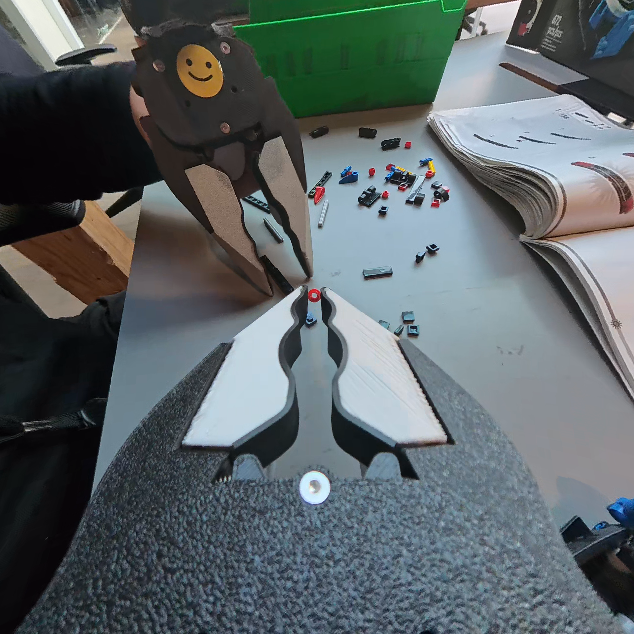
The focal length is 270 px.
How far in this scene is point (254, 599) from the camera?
0.127ft

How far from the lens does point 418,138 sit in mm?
342

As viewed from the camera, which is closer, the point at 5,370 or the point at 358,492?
the point at 358,492

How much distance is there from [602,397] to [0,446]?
374mm

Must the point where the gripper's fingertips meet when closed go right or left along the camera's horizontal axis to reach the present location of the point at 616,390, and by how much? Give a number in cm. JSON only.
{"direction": "right", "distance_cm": 18.2}

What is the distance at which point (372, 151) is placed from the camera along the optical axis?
1.098 feet

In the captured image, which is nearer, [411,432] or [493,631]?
[493,631]

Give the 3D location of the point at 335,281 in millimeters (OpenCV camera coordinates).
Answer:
(16, -30, 226)

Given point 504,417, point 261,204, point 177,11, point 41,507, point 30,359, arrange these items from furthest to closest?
point 261,204
point 30,359
point 41,507
point 504,417
point 177,11

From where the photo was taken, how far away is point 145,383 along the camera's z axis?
0.623ft

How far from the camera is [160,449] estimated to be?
0.062 metres

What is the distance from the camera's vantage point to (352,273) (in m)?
0.229

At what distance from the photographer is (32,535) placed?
0.572 ft

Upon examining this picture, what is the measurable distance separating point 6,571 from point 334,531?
0.831ft

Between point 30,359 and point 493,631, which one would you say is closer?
point 493,631

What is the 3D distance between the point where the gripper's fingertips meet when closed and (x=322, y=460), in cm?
9.7

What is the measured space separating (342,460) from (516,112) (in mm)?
468

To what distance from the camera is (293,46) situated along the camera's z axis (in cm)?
33.0

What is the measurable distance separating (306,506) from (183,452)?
0.104ft

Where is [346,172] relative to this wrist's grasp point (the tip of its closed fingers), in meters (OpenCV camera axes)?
(0.035, -0.153, 0.155)

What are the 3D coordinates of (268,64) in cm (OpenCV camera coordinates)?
(-6.2, -32.6, 34.3)

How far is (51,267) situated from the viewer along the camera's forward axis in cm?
76.4

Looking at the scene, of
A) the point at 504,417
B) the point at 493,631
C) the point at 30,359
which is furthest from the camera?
the point at 30,359

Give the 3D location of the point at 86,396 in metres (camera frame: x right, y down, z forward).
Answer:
(-0.194, 0.067, 0.223)

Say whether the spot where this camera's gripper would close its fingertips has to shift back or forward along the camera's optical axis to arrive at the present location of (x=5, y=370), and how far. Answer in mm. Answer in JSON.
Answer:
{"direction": "forward", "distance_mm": 38}

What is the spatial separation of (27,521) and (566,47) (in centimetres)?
83.3

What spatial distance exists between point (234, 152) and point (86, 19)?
6.687 meters
